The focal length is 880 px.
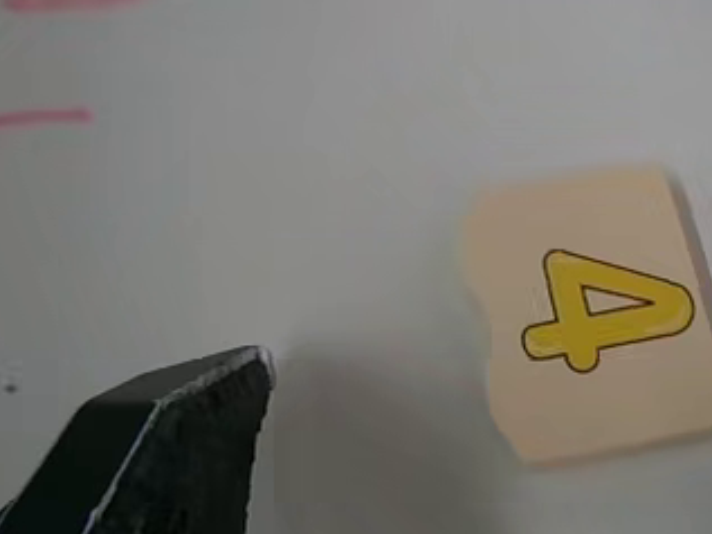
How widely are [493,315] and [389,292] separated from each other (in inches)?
0.52

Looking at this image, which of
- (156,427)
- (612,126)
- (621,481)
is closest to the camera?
(156,427)

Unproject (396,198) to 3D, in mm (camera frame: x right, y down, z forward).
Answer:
(6, -9, 115)

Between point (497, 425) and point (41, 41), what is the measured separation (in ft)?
0.287

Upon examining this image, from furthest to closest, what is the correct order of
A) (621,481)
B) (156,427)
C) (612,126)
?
(612,126) > (621,481) > (156,427)

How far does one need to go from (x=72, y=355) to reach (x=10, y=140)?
0.035 metres

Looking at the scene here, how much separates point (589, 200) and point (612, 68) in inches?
0.85

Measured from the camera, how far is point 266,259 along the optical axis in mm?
114

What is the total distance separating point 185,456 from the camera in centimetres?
7.8

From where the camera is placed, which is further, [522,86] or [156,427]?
[522,86]

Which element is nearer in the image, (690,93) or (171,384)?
(171,384)

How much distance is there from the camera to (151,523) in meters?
0.071

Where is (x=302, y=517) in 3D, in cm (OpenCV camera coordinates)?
(-0.6, 2.8, 9.9)

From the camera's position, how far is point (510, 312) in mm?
106

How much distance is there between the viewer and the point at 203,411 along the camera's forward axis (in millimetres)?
84

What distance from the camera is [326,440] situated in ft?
0.337

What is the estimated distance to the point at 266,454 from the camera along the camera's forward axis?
10.3 centimetres

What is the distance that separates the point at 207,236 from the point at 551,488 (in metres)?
0.054

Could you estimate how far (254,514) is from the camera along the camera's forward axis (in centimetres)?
10.0

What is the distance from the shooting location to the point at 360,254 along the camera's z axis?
113 mm

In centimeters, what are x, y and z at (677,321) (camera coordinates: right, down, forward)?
(3.9, 0.7, 10.2)

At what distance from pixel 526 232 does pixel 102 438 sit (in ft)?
0.195

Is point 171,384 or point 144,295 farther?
point 144,295
